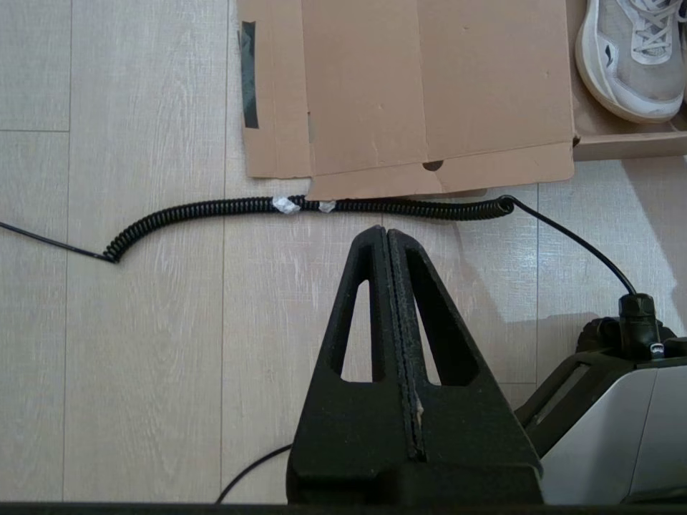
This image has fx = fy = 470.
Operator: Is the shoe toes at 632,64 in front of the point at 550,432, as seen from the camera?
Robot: no
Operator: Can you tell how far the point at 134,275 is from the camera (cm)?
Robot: Roughly 60.6 cm from the viewpoint.
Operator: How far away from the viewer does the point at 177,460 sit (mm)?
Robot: Estimated at 605 mm.
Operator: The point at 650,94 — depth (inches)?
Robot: Somewhere near 21.7 in.
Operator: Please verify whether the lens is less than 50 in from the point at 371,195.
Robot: yes
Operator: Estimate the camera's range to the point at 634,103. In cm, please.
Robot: 55.7 cm, roughly.
